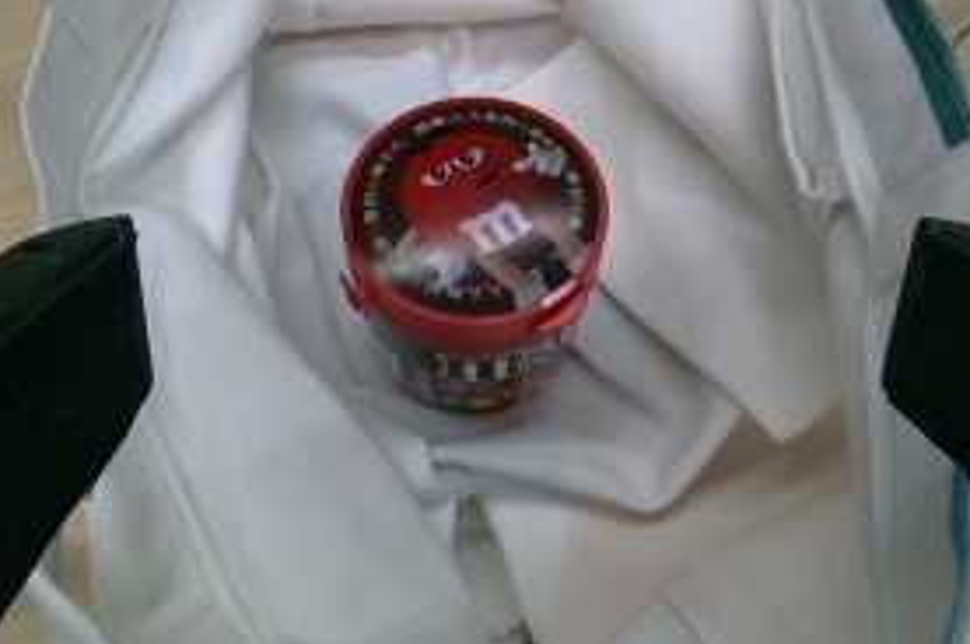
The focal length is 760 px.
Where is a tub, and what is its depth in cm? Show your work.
Location: (516, 383)
Opposite edges: (474, 99), (474, 414)
Apparent span = 414 − 99 = 315 px
Physical span ≈ 8.6 cm
Distance = focal length × physical span ÷ apparent span = 760 × 8.6 ÷ 315 = 20.7 cm
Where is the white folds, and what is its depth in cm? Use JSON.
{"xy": [677, 250], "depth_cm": 24.7}
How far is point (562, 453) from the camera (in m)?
0.21
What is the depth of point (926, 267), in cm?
8.6
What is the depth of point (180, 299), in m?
0.20
